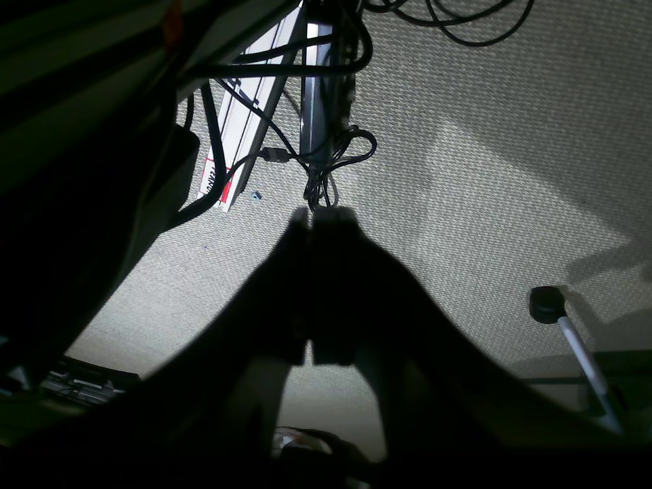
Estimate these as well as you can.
What's the distance from my viewpoint to point <454, 164>?
Options: 0.551 metres | 0.332 metres
0.551 metres

Along the viewing direction, how far away is point <439, 109>?
Options: 0.504 metres | 0.800 metres
0.504 metres

Find out if point <557, 98> is farther than 0.9 metres from the camera
Options: Yes | No
No

what depth is point <456, 122> at
Options: 0.512 metres | 0.065 metres | 0.129 metres | 0.257 metres
0.512 metres

I want to know how far point <499, 23> is from the camera.
Options: 0.275 metres | 0.433 metres | 0.681 metres
0.433 metres

What's the depth to point <574, 91>?
Options: 0.166 metres | 0.469 metres | 0.279 metres
0.469 metres

